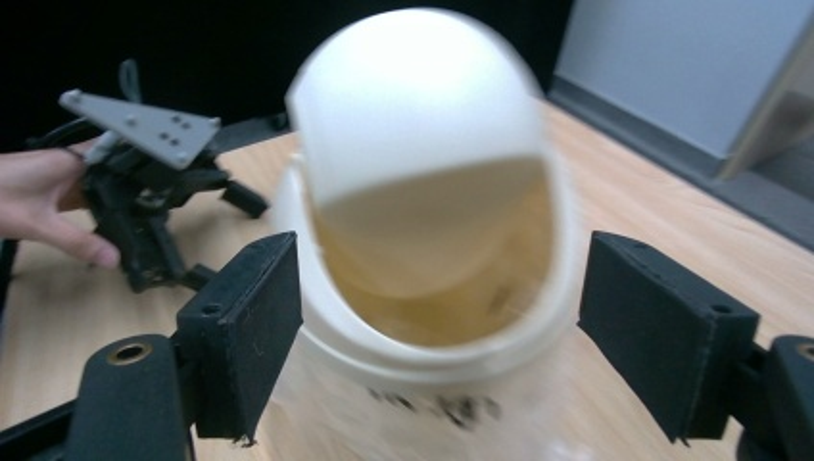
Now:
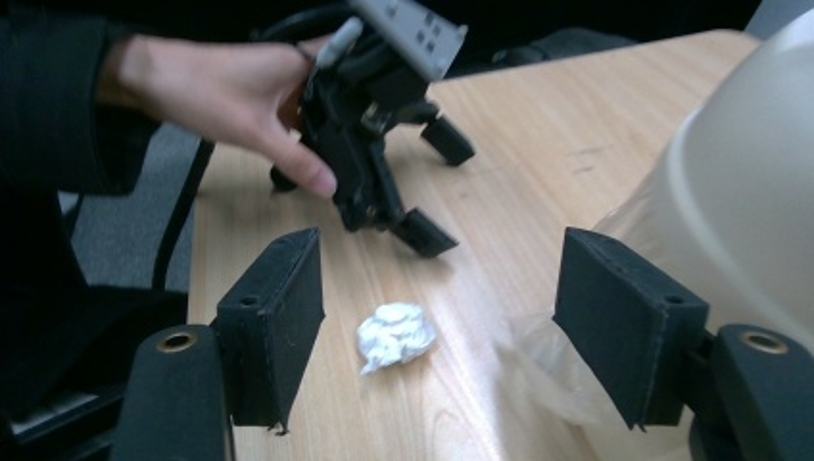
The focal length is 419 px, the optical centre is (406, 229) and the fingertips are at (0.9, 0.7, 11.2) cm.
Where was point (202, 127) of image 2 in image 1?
out of view
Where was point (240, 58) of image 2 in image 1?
[9, 167]
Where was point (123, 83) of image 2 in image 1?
out of view
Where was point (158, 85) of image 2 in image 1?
out of view
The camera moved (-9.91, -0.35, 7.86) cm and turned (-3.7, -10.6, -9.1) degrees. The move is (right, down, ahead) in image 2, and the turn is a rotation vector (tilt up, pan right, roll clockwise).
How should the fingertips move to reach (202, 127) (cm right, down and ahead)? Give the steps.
Match in image 1: out of view, so can't triangulate
Depth by eye ≈ 22.0 cm
Right of the camera = (x − centre x) × depth / focal length = (202 − 406) × 22.0 / 419 = -10.7 cm
Down from the camera = (y − centre y) × depth / focal length = (127 − 229) × 22.0 / 419 = -5.4 cm
From the fingertips = (right, down, depth) − fingertips = (-10.7, -5.4, 22.0) − (0.9, 0.7, 11.2) = (-11.6, -6.1, 10.8) cm
Would the fingertips close on that exact spot? no
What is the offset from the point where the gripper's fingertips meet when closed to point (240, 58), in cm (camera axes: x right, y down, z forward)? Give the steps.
Match in image 1: (9, 167)
Lens distortion: small
Without the rotation = (9, 167) rotated by (3.7, 10.6, 9.1) degrees = (145, 100)
Shift in x = 145 − 240 = -95 px
Pixels from centre = 145 − 406 = -261 px
Depth = (focal length × move right − pixels from centre × move ahead) / shift = (419 × (-9.91) − (-261) × 7.86) / (-95) = (-4152.29 − (-2051.46)) / (-95) = -2100.83 / (-95) = 22.1 cm
Right of the camera = (x − centre x) × depth / focal length = (240 − 406) × 22.1 / 419 = -8.8 cm
Down from the camera = (y − centre y) × depth / focal length = (58 − 229) × 22.1 / 419 = -9.0 cm
From the fingertips = (right, down, depth) − fingertips = (-8.8, -9.0, 22.1) − (0.9, 0.7, 11.2) = (-9.7, -9.7, 10.9) cm
Would the fingertips close on that exact spot? no
